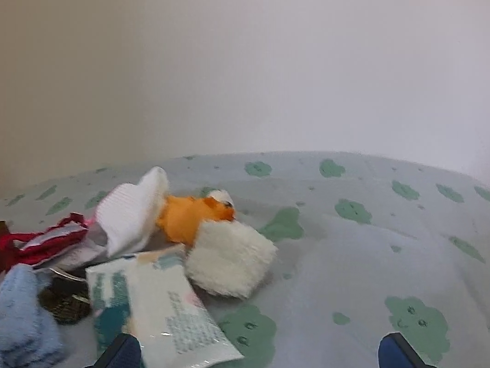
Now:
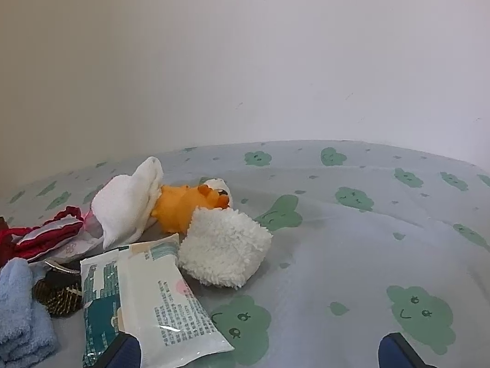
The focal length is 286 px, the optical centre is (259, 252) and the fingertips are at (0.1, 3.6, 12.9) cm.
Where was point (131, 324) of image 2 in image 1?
[143, 333]
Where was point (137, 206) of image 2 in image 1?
[143, 216]
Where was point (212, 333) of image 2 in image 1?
[222, 342]
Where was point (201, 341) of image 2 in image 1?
[212, 349]
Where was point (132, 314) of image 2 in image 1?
[143, 323]
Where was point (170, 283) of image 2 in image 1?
[179, 293]
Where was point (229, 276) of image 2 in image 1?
[236, 287]
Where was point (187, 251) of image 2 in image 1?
[195, 262]
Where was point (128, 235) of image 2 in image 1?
[133, 244]
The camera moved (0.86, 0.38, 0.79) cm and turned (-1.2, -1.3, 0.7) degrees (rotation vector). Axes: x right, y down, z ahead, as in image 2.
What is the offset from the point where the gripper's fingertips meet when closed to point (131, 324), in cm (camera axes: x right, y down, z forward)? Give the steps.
Match in image 1: (143, 333)
Lens distortion: too large to triangulate
Depth by eye ≈ 14.1 cm
Right of the camera ≈ -7.0 cm
Down from the camera ≈ 3.9 cm
From the fingertips = (right, down, depth) - fingertips = (-7.0, 3.9, 14.1) - (0.1, 3.6, 12.9) = (-7.1, 0.3, 1.2) cm
If I closed now, would that point be between the fingertips? no
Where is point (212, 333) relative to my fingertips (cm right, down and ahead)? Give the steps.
Match in image 1: (222, 342)
Lens distortion: small
Corrected for the turn = (222, 342) rotated by (1.2, 1.3, -0.7) degrees = (230, 336)
Shift in x = 230 - 212 = 18 px
Pixels from centre = 230 - 259 = -29 px
Depth = (focal length * move right - pixels from centre * move ahead) / shift = (286 * 0.86 - (-29) * 0.79) / 18 = (245.96 - (-22.91)) / 18 = 268.87 / 18 = 14.9 cm
Right of the camera ≈ -2.6 cm
Down from the camera ≈ 4.3 cm
From the fingertips = (right, down, depth) - fingertips = (-2.6, 4.3, 14.9) - (0.1, 3.6, 12.9) = (-2.7, 0.7, 2.0) cm
If I closed now, would that point be between the fingertips? no
